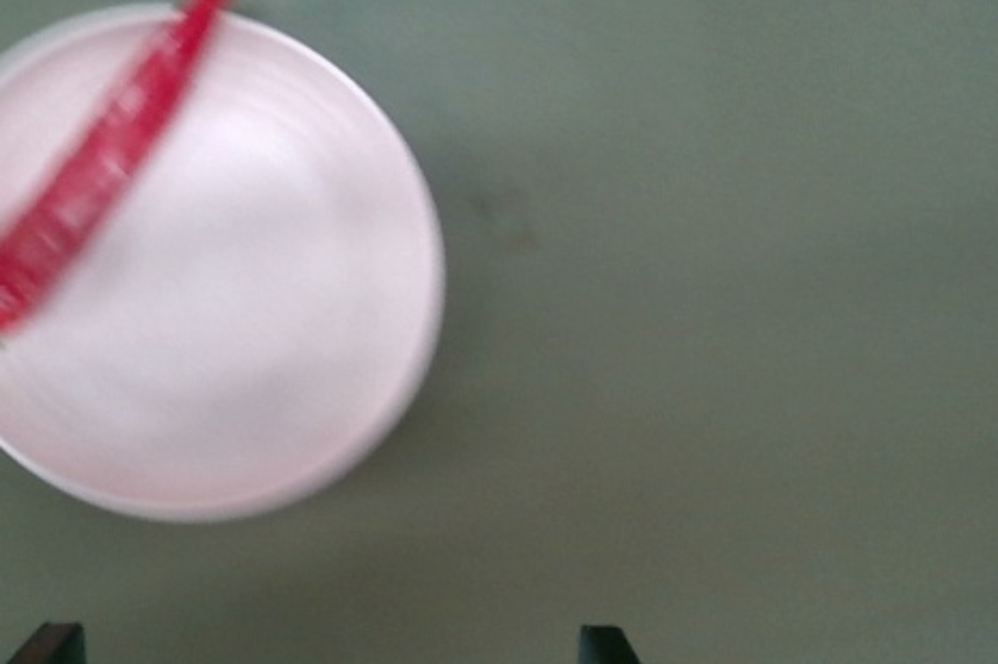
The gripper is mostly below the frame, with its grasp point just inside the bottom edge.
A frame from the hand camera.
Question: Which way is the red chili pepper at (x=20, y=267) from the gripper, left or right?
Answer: I'm going with left.

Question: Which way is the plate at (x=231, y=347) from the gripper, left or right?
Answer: I'm going with left.

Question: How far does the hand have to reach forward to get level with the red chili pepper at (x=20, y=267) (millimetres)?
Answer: 152 millimetres from the fingertips.

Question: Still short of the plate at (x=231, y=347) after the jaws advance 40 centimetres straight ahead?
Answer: No.

